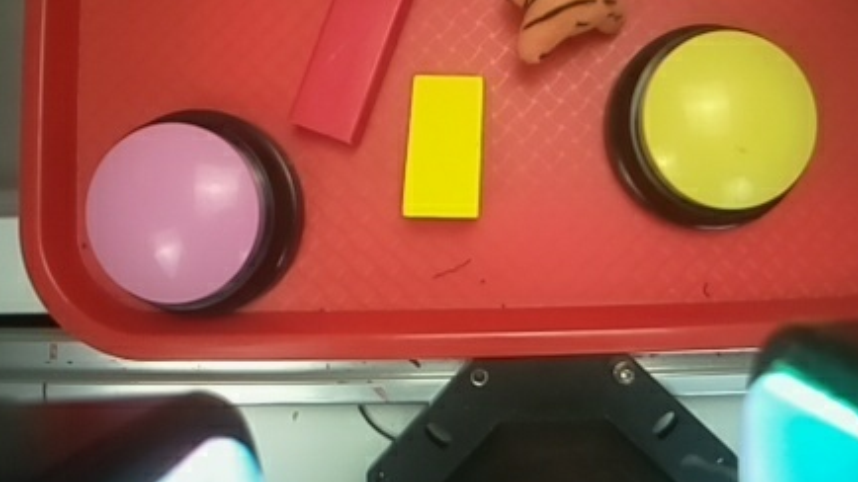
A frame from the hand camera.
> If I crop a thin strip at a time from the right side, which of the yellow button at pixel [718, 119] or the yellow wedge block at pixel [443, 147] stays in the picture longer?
the yellow wedge block
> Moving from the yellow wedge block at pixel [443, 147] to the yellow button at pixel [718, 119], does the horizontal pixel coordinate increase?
yes
